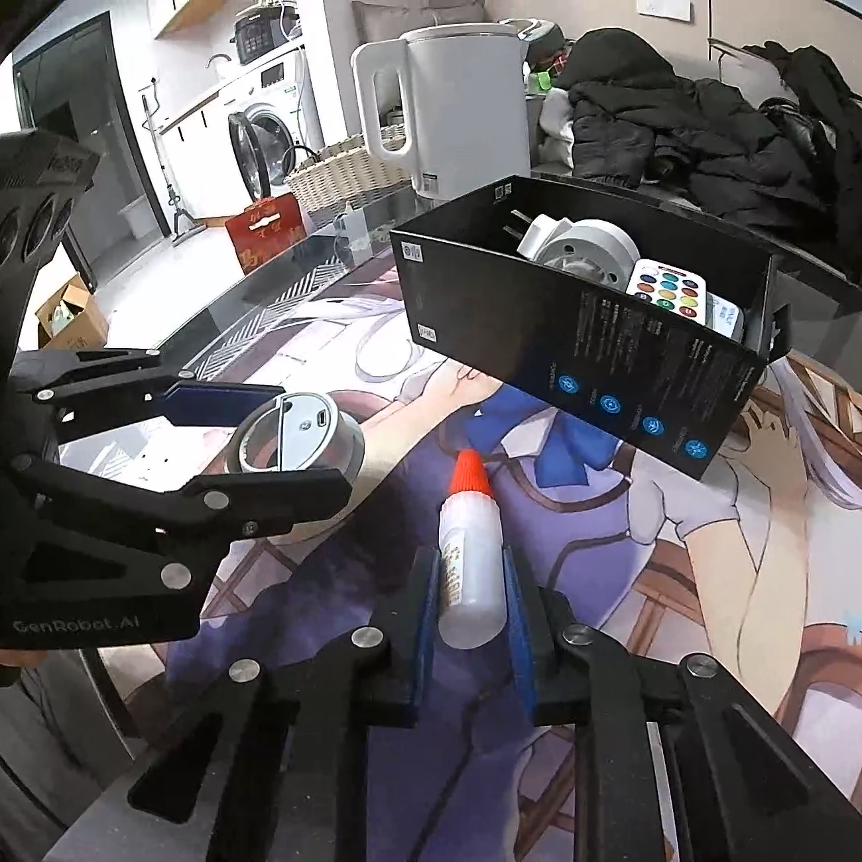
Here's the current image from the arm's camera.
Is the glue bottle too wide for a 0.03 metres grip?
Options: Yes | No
No
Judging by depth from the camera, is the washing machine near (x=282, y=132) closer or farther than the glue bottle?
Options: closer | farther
farther
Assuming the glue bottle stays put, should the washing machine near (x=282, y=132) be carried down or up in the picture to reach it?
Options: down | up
down
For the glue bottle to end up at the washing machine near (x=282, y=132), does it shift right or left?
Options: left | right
left
